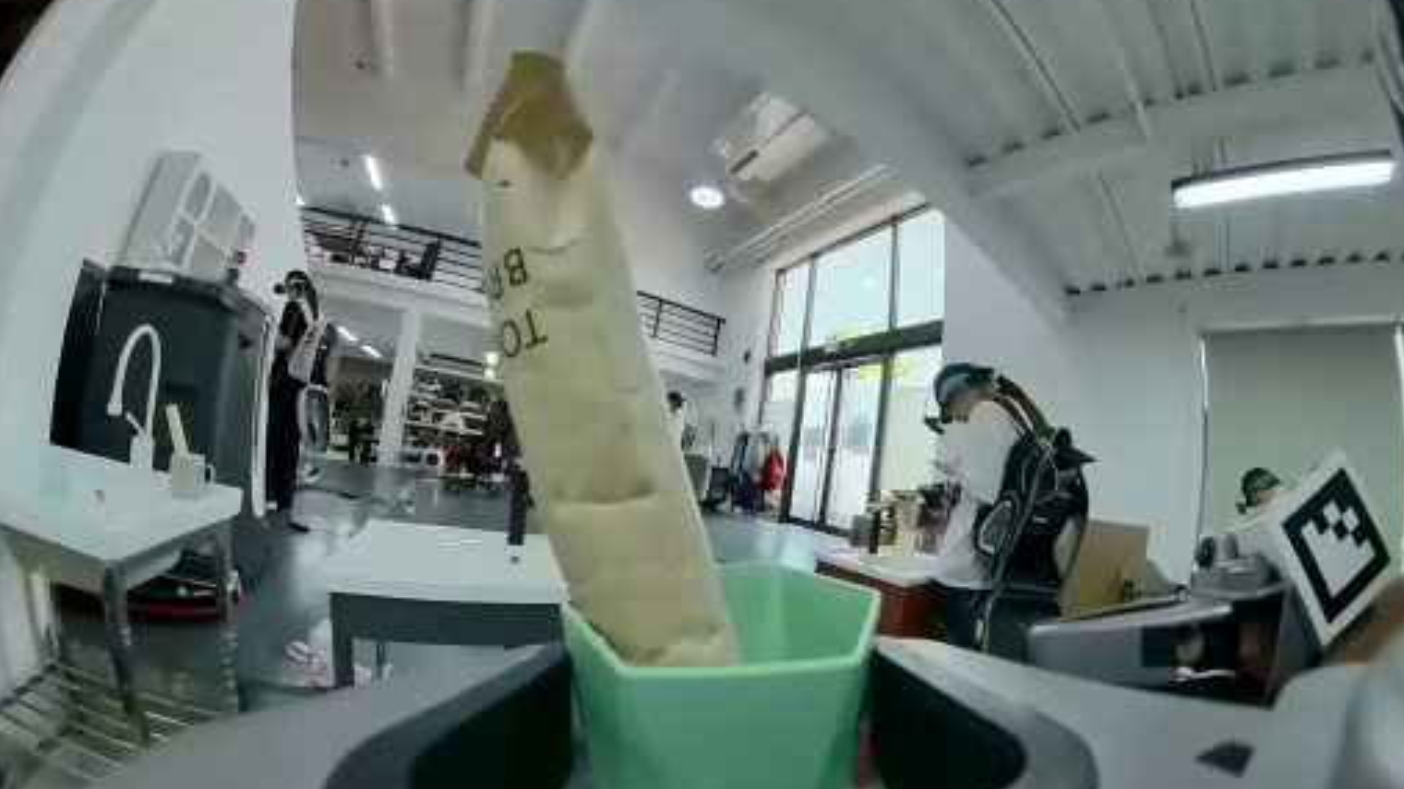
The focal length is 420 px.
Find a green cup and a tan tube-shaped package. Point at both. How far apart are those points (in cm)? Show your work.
Green cup: at (721, 773), depth ≈ 7.8 cm
Tan tube-shaped package: at (618, 508), depth ≈ 9.0 cm
Difference in the image plane ≈ 6.2 cm
Depth difference = 9.0 − 7.8 = 1.2 cm
Distance = √(difference in the image plane² + depth difference²) = √(6.2² + 1.2²) = 6.3 cm
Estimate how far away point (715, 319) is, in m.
7.375
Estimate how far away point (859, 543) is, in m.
3.898
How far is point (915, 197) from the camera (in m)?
4.712
